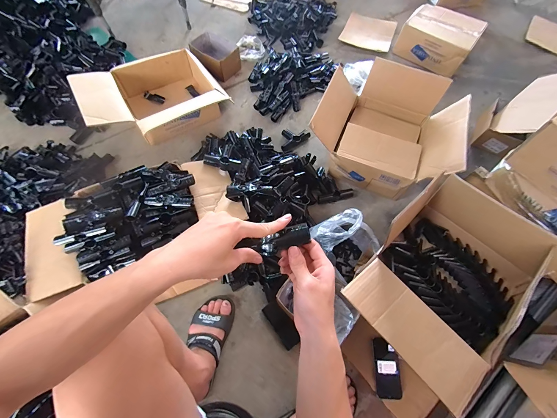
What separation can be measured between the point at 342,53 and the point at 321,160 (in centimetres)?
71.6

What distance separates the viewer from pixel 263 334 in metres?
0.728

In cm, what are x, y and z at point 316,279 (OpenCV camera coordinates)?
(5.4, 9.9, 35.0)

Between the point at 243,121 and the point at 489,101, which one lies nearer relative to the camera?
the point at 243,121

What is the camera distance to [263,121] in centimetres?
106.9

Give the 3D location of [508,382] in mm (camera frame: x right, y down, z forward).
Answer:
(604, 457, 652)

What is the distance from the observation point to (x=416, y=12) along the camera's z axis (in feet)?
4.208

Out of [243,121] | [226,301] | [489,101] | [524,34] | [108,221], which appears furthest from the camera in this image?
[524,34]

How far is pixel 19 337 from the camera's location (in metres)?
0.254

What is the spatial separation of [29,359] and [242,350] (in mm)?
546

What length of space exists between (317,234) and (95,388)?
577mm

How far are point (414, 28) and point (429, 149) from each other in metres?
0.802

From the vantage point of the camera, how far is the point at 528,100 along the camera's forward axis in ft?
3.282

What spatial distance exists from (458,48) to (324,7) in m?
0.749

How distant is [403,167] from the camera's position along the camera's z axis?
836 mm

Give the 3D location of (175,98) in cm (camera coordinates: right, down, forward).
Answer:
(-44.7, -48.0, 107.3)

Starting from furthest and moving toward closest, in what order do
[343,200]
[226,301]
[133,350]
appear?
1. [343,200]
2. [226,301]
3. [133,350]

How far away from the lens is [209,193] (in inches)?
29.78

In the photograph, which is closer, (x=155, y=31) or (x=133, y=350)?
(x=133, y=350)

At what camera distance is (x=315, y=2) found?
4.634 feet

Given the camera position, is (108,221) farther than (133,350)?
Yes

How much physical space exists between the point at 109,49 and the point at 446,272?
5.277 feet

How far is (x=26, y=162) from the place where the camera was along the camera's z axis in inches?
33.38
